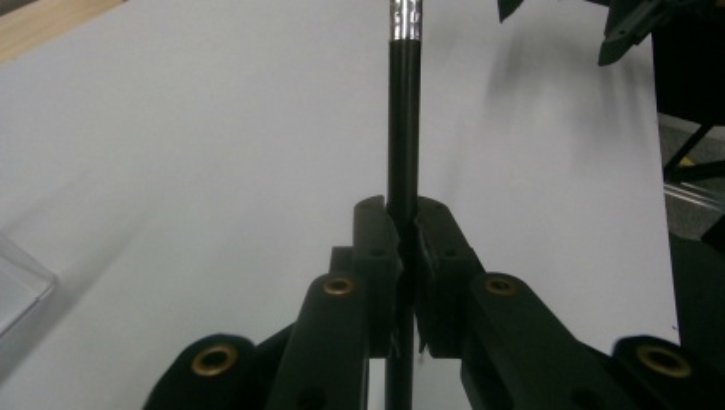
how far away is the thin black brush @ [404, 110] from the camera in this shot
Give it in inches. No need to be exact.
Approximately 4 in
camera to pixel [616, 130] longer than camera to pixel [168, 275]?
Yes
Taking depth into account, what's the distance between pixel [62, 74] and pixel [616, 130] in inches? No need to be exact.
Approximately 18 in
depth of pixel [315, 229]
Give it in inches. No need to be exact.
Approximately 9 in
